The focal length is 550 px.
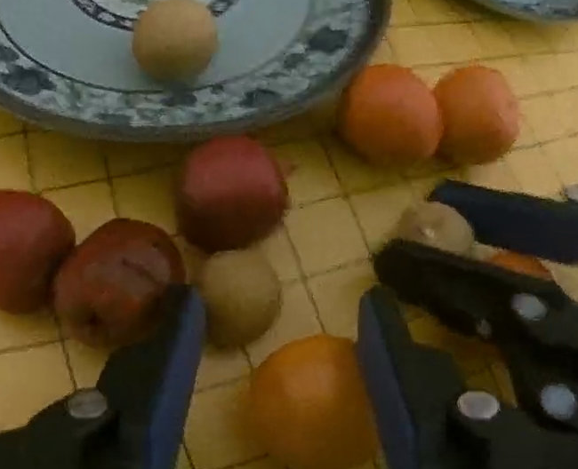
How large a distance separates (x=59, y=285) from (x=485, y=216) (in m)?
0.120

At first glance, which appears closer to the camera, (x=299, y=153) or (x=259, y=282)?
(x=259, y=282)

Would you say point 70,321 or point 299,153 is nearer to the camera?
point 70,321

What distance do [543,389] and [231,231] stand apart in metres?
0.083

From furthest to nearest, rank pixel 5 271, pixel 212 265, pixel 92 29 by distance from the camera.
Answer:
pixel 92 29, pixel 212 265, pixel 5 271

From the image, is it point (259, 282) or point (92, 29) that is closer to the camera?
point (259, 282)

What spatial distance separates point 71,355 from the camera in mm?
134

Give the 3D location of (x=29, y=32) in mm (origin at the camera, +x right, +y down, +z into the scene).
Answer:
(-87, -65, 159)

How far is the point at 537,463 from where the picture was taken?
6.7 cm

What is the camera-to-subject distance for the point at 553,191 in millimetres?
197

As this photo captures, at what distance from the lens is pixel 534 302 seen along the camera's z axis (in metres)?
0.119

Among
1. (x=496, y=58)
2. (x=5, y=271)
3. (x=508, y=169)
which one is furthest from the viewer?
(x=496, y=58)

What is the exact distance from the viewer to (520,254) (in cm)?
15.6

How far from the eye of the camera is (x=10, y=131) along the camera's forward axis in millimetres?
154

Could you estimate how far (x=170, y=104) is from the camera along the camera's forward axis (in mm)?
156

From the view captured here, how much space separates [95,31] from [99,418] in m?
0.134

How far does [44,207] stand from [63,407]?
57mm

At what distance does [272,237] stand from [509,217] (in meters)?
0.071

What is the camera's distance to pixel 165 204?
0.157 metres

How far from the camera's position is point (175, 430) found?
0.303 feet

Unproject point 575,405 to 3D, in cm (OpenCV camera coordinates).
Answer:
(5.6, 3.6, 9.4)

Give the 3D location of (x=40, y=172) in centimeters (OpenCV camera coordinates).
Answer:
(-7.5, -1.7, 15.1)

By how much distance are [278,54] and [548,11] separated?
153mm
